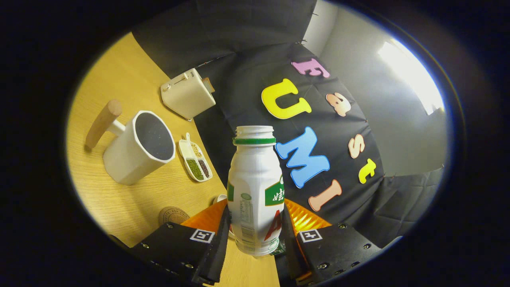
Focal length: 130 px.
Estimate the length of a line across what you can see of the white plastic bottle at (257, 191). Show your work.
Real size ≈ 4.9 cm
Endpoints: (227, 191), (284, 191)
Size in pixels = 284 - 227 = 57 px
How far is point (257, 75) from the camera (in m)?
0.721
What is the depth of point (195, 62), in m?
0.595
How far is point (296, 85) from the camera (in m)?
0.735
